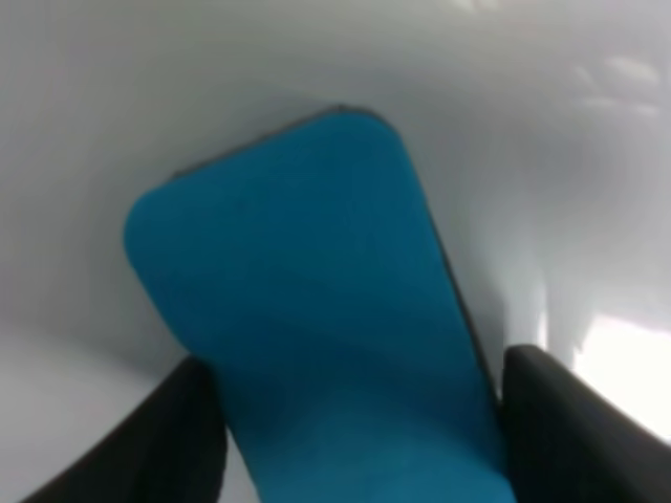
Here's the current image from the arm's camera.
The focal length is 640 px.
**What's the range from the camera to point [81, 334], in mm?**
The camera sees point [81, 334] at a depth of 119 mm.

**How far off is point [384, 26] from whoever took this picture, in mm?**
From where the picture was taken, point [384, 26] is about 96 mm away.

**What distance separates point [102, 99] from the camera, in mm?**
In camera coordinates, point [102, 99] has a depth of 102 mm.

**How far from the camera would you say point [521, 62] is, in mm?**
Along the camera's viewing axis, point [521, 62] is 98 mm out.

